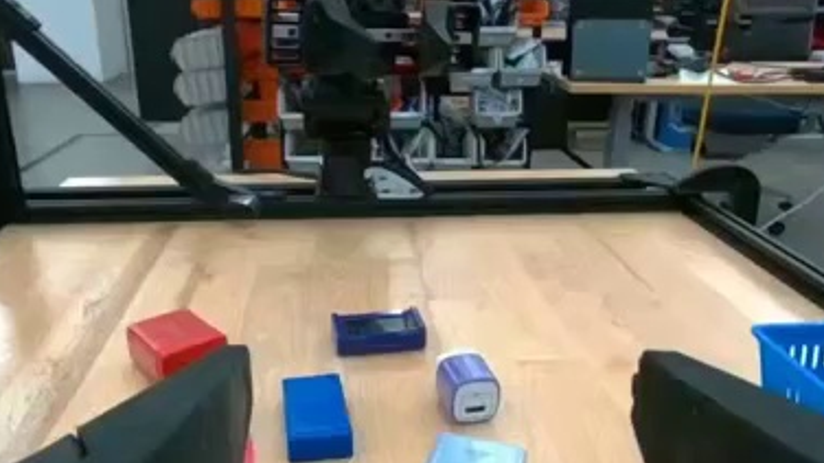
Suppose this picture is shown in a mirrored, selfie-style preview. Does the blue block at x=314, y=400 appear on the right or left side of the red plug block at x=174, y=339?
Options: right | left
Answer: left
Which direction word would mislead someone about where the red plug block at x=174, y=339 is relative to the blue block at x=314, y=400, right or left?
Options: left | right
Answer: right
